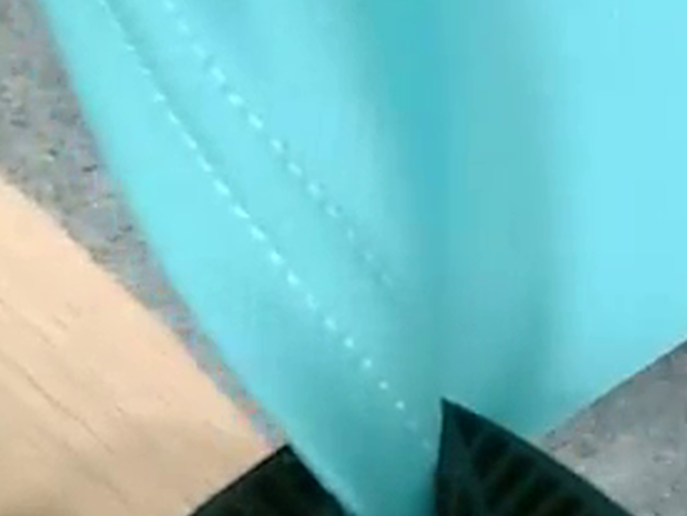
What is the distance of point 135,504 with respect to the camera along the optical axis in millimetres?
190

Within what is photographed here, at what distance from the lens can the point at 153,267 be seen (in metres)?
0.171

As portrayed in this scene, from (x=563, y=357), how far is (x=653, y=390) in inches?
0.81

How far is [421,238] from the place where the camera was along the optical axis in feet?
0.483

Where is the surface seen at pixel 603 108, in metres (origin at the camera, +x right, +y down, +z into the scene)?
(0.034, -0.020, 0.145)

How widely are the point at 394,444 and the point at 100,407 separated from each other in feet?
0.233

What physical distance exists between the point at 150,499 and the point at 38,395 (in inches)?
0.97

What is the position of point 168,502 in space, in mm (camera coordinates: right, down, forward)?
(-28, 40, 189)

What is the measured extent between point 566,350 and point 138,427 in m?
0.070

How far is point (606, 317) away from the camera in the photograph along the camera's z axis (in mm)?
156

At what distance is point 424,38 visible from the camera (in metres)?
0.142

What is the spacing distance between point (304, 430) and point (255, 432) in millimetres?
58

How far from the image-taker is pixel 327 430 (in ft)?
0.411

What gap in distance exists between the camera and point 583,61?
5.63 inches

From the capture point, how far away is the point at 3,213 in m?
0.171

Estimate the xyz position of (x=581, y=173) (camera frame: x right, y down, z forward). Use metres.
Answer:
(0.032, -0.011, 0.149)

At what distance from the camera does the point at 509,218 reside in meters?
0.151
